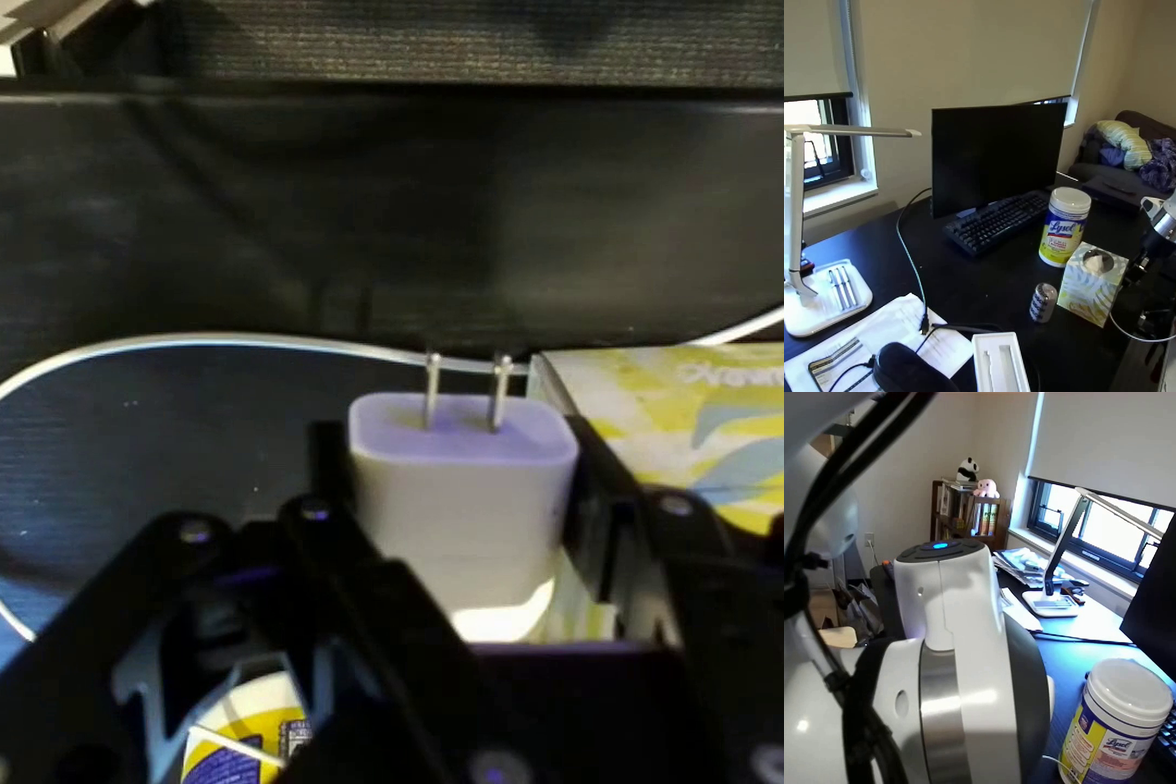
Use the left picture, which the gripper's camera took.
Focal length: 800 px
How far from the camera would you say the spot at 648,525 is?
130 millimeters
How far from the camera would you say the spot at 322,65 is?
854 millimeters
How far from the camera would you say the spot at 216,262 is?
203 millimeters
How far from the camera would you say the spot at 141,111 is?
180 millimeters
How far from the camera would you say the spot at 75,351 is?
214 millimeters
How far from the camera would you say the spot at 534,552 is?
157 millimeters
